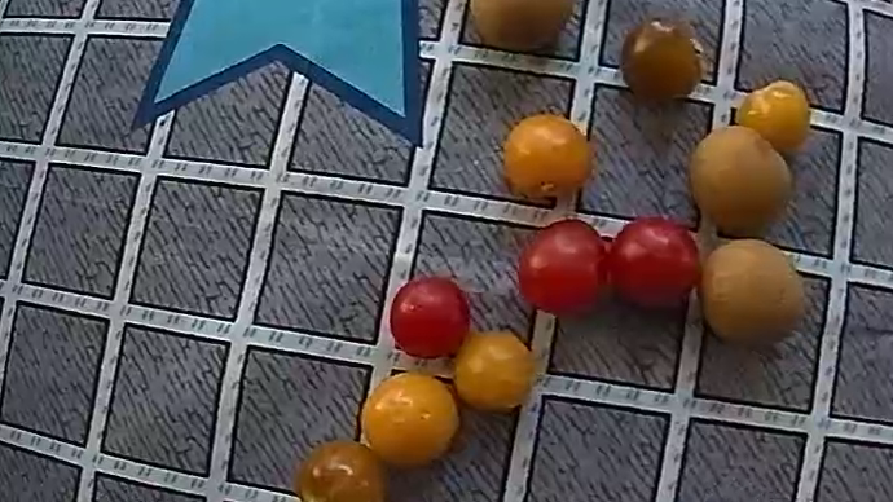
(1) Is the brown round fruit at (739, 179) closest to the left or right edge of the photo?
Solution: right
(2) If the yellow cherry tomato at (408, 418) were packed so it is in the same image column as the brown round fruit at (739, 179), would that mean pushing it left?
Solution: no
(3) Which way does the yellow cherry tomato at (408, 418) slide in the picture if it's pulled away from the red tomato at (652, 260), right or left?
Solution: left
